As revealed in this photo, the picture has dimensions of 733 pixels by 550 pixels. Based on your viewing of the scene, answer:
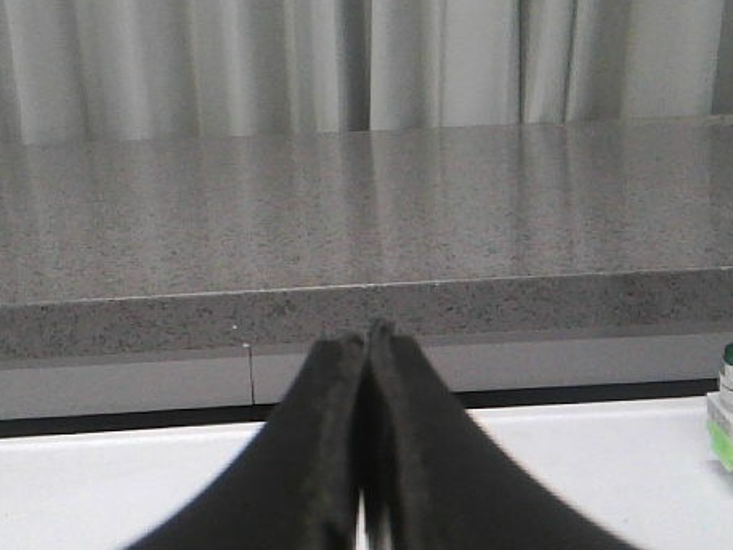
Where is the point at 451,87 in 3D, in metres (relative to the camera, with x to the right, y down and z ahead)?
(0.123, -0.270, 1.116)

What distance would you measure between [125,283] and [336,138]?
575 millimetres

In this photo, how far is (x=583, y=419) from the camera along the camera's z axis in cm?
53.9

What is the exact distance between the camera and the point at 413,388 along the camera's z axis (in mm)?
103

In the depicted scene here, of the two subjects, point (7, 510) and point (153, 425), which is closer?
point (7, 510)

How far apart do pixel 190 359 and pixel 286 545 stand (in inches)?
19.10

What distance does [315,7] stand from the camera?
1.075 m

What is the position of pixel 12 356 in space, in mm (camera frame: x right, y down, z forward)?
(-236, 54, 532)

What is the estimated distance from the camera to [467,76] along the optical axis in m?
1.107

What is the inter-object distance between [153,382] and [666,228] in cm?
39.5

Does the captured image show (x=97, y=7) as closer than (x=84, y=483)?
No

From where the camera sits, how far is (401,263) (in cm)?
56.2

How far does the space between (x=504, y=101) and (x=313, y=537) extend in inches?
43.08

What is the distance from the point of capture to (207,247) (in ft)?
2.039

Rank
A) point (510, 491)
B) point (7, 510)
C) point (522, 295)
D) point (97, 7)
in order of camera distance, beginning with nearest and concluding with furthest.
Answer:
point (510, 491) < point (7, 510) < point (522, 295) < point (97, 7)

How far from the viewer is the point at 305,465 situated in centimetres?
8.4

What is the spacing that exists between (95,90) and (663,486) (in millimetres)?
945

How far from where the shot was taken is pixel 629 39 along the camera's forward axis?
1138 mm

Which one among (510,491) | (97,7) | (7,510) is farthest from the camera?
(97,7)

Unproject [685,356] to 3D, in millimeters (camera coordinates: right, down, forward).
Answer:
(217, 55, 545)

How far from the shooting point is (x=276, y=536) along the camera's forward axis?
0.071 metres

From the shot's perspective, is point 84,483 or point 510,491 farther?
point 84,483

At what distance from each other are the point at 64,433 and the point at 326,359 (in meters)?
0.495
